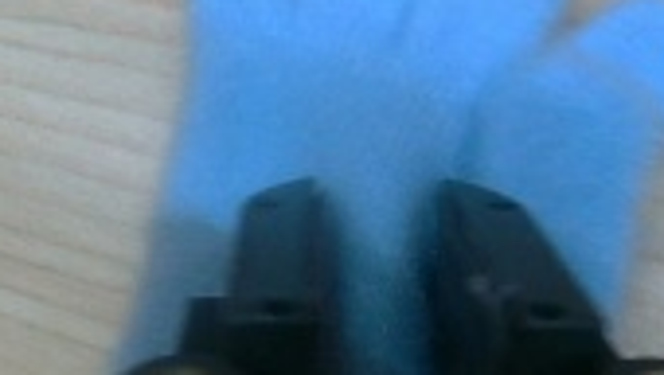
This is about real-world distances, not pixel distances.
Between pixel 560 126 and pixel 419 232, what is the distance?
20mm

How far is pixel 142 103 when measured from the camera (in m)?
0.132

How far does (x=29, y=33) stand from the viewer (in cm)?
13.9

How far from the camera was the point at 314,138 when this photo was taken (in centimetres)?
10.3

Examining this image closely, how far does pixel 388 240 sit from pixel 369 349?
0.043ft

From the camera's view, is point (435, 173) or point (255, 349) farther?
point (435, 173)

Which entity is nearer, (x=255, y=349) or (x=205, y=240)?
(x=255, y=349)

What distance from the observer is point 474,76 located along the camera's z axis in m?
0.104

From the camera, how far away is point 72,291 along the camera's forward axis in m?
0.119

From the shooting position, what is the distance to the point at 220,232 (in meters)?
0.101

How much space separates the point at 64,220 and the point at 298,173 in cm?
4.2

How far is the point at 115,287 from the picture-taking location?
0.382ft

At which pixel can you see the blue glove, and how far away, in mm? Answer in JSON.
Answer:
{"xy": [404, 44], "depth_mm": 107}

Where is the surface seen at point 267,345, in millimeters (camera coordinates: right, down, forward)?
(-6, 13, 71)

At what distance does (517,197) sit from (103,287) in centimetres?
5.8

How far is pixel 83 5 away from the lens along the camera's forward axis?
0.464 ft

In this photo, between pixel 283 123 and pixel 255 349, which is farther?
pixel 283 123

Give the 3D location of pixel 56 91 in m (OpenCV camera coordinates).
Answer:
(-0.044, -0.015, 0.134)
